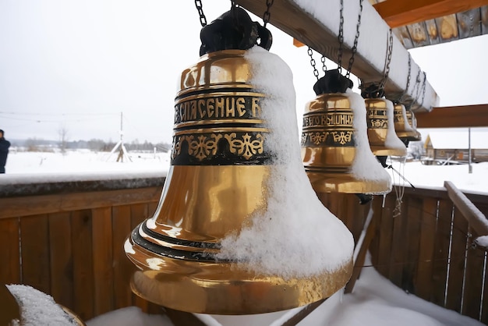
Judging from the image, the bell rim at pixel (230, 289) is about 15.2 inches long.
Measured along its longest side, the hanging chain at pixel (387, 60) is about 14.2 inches.
The estimated width of the golden bell at pixel (216, 202) is 22.2 inches.
The estimated depth of the golden bell at pixel (216, 202) from the camera is 28.2 inches.
When the ornamental band on bell at pixel (219, 129) and the bell rim at pixel (230, 289) are compared by distance to the camera, the closer is the bell rim.
